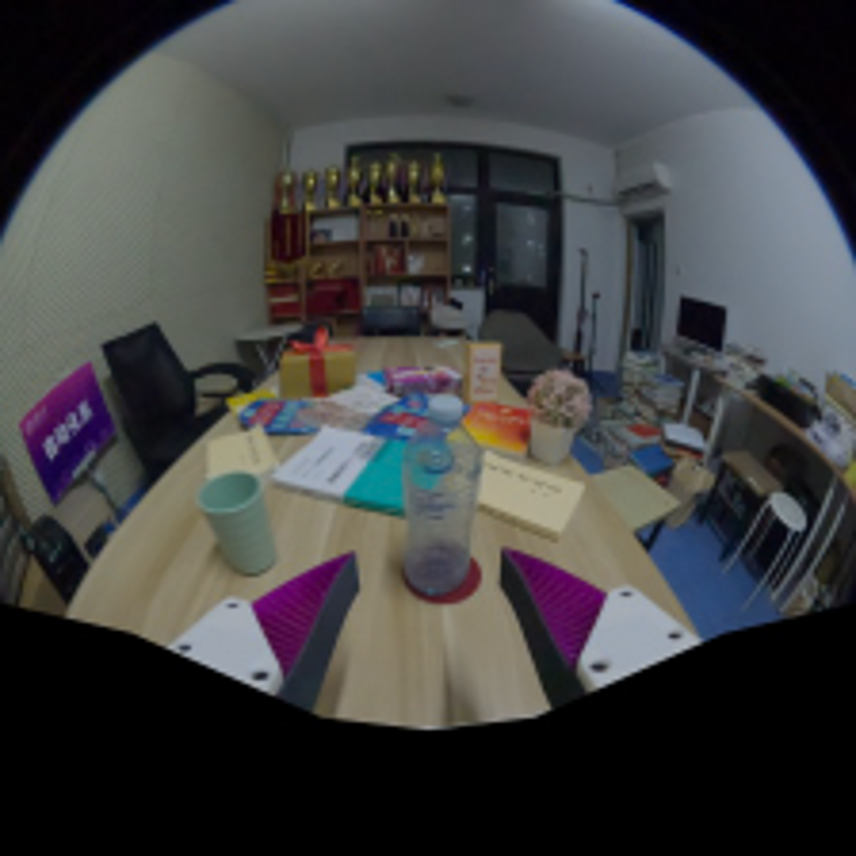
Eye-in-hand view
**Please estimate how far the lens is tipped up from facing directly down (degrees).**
66

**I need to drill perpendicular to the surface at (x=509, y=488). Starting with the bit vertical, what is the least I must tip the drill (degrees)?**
3

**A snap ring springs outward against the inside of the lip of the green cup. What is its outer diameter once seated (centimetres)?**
7.5

